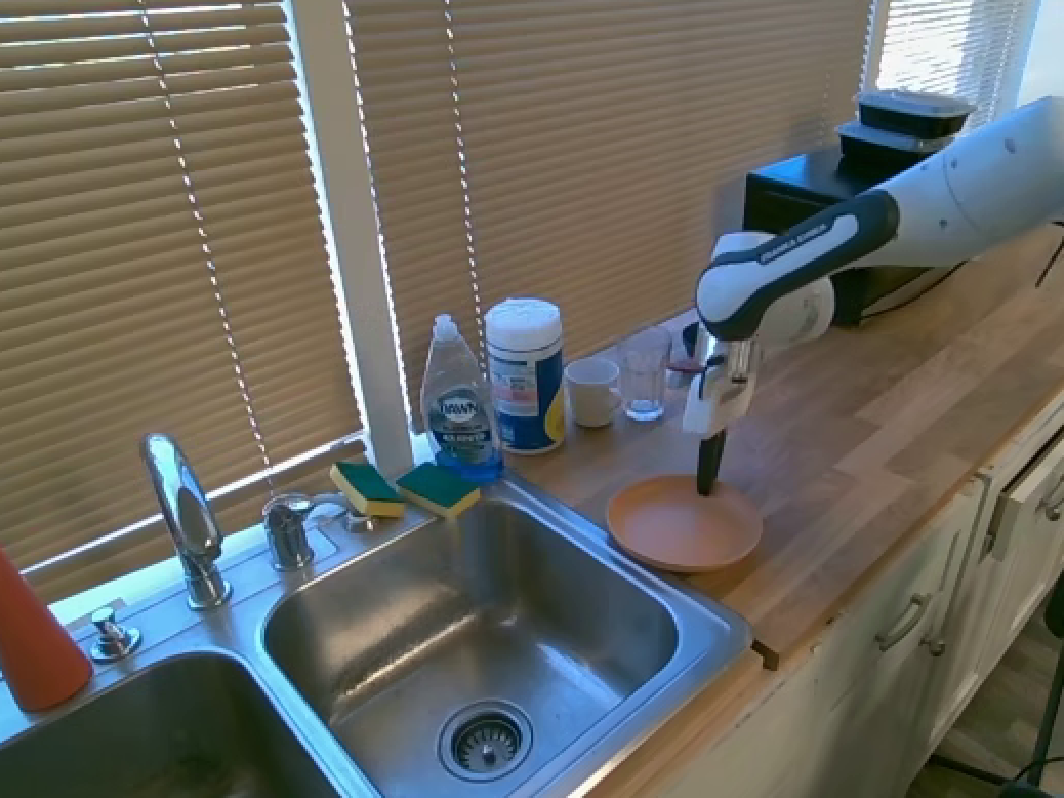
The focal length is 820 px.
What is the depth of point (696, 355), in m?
1.070
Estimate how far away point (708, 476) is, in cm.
110.1
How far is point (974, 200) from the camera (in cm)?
75.1
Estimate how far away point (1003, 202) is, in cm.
73.8
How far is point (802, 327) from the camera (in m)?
0.960
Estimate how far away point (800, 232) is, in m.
0.849
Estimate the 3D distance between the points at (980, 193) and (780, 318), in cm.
25.0
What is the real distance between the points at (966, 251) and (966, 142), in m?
0.102
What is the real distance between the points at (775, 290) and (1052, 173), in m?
0.271
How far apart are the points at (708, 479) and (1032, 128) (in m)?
0.565
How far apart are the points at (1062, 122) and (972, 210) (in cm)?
9.8
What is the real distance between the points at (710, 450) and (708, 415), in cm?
10.1
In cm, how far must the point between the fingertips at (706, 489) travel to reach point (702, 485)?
1.4
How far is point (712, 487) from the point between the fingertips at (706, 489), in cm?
1.5
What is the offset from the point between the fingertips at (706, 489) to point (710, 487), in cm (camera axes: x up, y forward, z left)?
0.4, -1.5, -0.3
